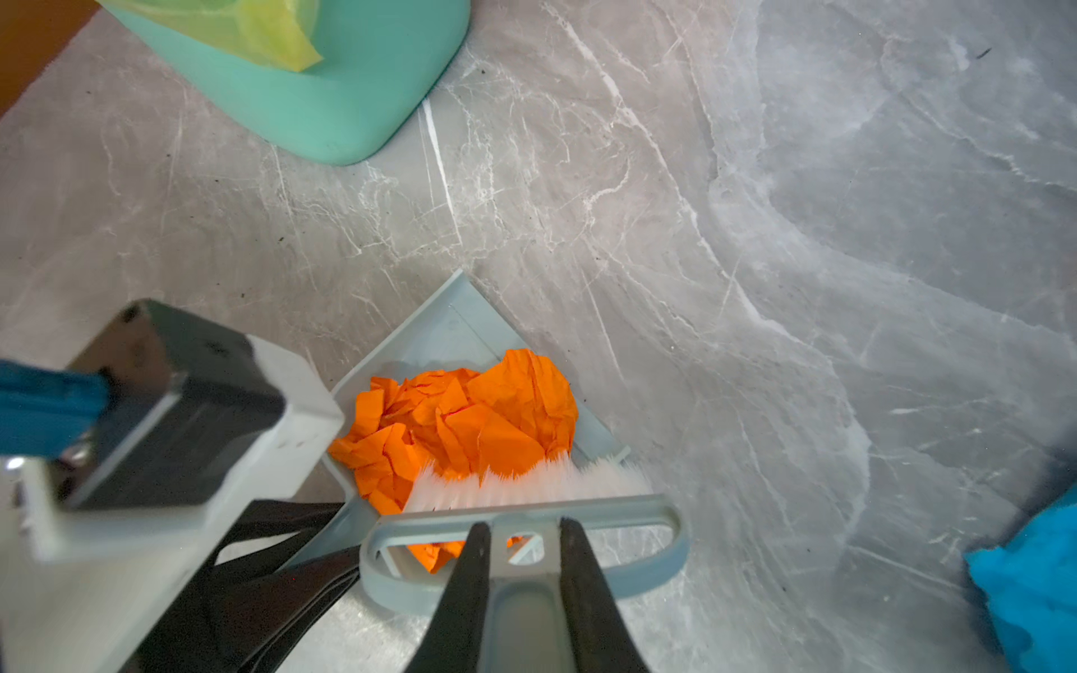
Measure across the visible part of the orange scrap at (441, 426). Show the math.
True span ≈ 12.1 cm
Edges: (338, 460), (569, 386)
Span in the image = √((569 - 338)² + (460 - 386)²) = 243 px
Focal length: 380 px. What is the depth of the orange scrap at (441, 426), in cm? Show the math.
Distance = focal length · true span / span in the image = 380 · 12.1 / 243 = 18.9 cm
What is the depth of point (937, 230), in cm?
19.7
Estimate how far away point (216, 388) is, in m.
0.079
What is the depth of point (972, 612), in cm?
15.4
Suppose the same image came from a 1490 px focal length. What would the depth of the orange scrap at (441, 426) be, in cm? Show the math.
Distance = focal length · true span / span in the image = 1490 · 12.1 / 243 = 74.2 cm
